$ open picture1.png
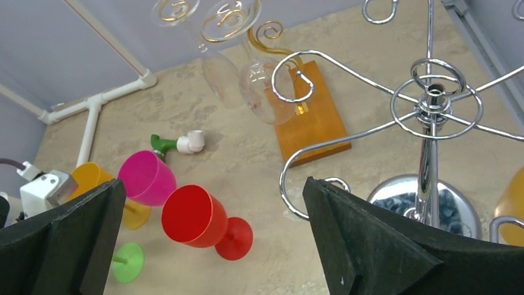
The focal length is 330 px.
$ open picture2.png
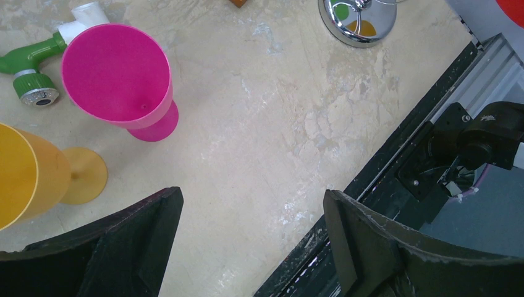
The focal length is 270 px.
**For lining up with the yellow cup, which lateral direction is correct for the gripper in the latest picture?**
left

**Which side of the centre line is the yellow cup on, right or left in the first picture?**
right

